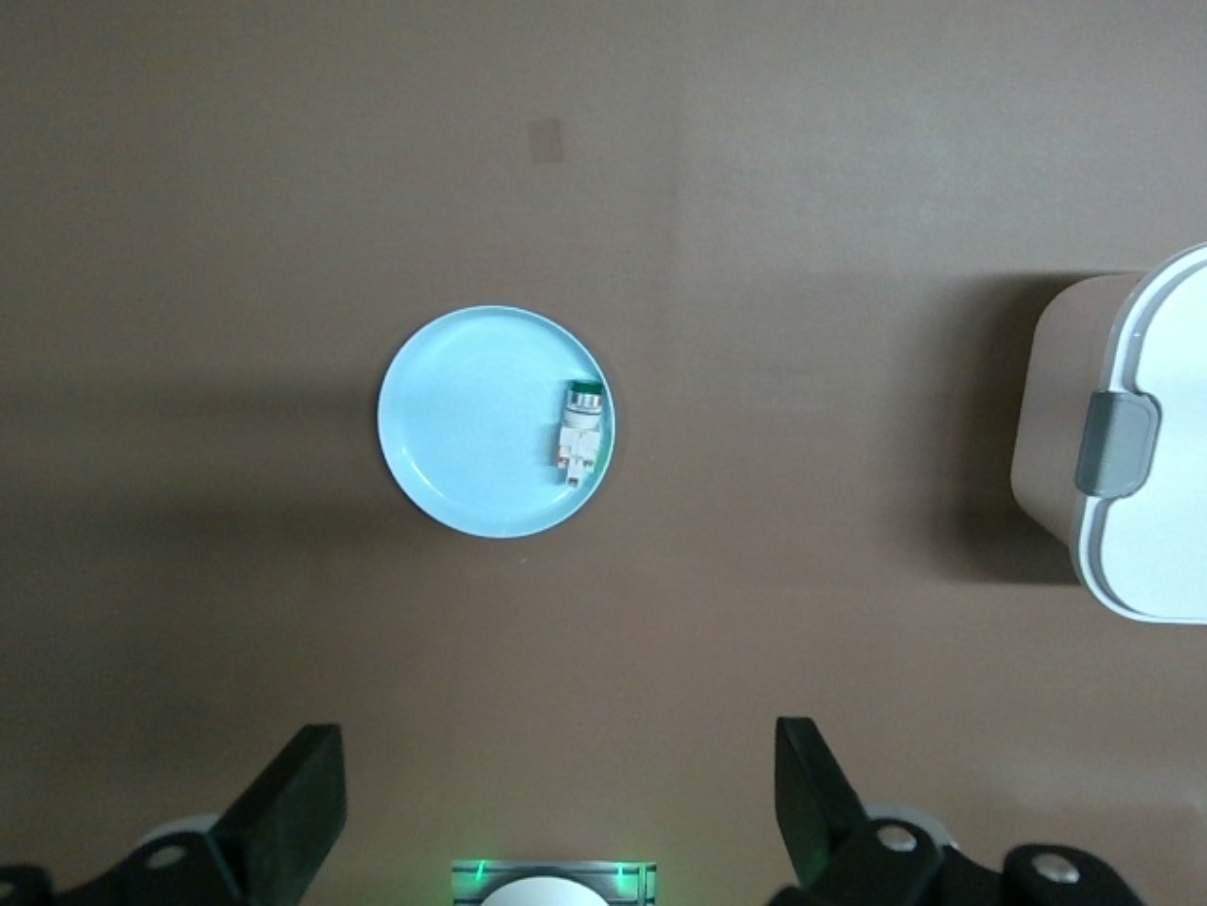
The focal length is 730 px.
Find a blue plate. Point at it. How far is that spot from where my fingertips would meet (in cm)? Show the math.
Where the fingertips would meet: at (564, 737), depth ≈ 16.4 cm
Blue plate: at (472, 401), depth ≈ 58.0 cm
Forward = object depth - fingertip depth = 58.0 - 16.4 = 41.6 cm
Right of the fingertips ≈ -9.9 cm
Down from the fingertips ≈ -11.0 cm
Distance = sqrt(forward^2 + right^2 + down^2) = sqrt(41.6^2 + (-9.9)^2 + (-11.0)^2) = 44.2 cm
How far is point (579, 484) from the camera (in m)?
0.587
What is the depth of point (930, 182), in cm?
54.1
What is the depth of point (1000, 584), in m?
0.625
